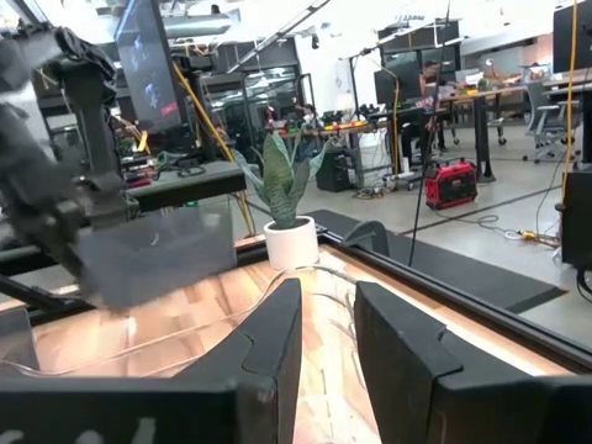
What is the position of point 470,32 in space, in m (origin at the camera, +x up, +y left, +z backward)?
(2.331, -2.152, -4.902)

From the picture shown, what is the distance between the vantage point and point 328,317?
535 mm

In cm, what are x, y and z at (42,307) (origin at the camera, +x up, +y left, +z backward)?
(-14.7, 43.5, -68.0)

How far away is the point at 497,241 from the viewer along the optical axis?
2782 mm

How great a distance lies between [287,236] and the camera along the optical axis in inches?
27.84

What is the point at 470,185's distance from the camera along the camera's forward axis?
11.766 ft

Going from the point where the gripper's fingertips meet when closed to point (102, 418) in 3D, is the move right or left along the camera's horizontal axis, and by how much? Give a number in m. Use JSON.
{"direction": "left", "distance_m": 0.027}

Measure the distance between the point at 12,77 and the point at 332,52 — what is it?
528.9 cm

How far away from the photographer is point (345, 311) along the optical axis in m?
0.54

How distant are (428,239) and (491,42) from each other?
321.1cm

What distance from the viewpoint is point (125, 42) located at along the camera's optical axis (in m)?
1.28

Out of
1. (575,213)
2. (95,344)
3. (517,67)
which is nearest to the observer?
(95,344)

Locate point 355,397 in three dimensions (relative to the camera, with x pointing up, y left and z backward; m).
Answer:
(-0.171, -0.058, -0.388)

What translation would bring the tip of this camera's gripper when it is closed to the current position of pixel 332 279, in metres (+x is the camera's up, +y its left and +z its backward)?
(-0.074, -0.049, -0.538)

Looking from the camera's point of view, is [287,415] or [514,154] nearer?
[287,415]

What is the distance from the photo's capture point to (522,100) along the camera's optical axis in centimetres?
480.8

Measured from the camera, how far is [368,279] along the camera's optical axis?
625 mm

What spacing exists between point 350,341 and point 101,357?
33.0 cm

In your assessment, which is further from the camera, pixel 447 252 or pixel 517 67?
pixel 517 67

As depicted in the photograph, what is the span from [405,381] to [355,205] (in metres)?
4.07

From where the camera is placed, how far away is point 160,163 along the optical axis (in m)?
1.36

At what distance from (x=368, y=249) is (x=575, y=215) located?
2082 mm

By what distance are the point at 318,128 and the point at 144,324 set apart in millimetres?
4311

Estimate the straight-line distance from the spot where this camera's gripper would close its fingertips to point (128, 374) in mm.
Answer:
457

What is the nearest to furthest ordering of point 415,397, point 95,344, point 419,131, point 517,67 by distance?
point 415,397 → point 95,344 → point 419,131 → point 517,67

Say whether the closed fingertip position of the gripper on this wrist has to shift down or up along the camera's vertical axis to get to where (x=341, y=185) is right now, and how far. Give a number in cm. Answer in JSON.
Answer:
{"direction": "up", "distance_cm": 44.9}

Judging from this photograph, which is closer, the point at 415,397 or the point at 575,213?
the point at 415,397
